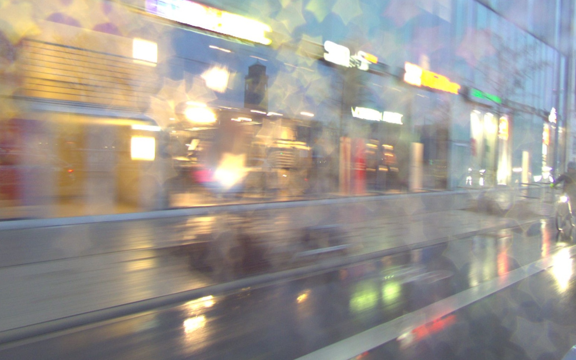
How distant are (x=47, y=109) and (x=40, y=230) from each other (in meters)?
2.25

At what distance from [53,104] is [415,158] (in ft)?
41.2

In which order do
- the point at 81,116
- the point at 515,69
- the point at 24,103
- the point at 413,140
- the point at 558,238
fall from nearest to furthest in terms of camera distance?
the point at 24,103
the point at 81,116
the point at 558,238
the point at 515,69
the point at 413,140

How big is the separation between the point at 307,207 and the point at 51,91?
270 inches

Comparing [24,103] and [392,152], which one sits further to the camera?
[392,152]

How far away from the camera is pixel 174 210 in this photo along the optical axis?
8.84 meters

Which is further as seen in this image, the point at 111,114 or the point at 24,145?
the point at 111,114

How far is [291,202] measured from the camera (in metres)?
11.1

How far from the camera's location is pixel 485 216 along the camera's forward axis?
426 inches

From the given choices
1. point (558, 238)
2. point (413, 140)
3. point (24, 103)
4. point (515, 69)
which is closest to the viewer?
point (24, 103)

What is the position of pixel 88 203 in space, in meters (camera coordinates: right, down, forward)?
(-4.14, 0.47, 7.71)

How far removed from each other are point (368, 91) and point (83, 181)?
13.8 metres

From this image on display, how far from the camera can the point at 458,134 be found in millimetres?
17075

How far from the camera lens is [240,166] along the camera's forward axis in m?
22.1

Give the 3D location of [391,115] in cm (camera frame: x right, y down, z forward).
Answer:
(442, -266, 1569)

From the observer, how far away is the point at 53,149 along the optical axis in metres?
7.29

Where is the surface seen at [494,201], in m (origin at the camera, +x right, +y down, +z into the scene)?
(6.96, 0.69, 12.52)

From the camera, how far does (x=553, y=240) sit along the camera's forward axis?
7919 mm

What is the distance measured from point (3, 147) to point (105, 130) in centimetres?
178

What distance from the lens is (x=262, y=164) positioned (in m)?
22.9

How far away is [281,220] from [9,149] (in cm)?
554

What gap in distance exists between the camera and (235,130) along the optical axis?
9822 mm
